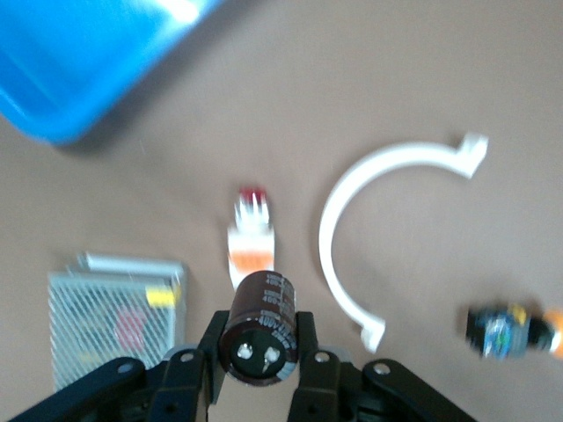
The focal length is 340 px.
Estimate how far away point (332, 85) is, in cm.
27.8
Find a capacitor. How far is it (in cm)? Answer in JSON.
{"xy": [259, 338], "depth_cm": 12.3}
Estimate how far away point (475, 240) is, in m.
0.31
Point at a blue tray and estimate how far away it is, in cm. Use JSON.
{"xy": [73, 54], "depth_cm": 26.8}
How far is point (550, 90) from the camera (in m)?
0.28
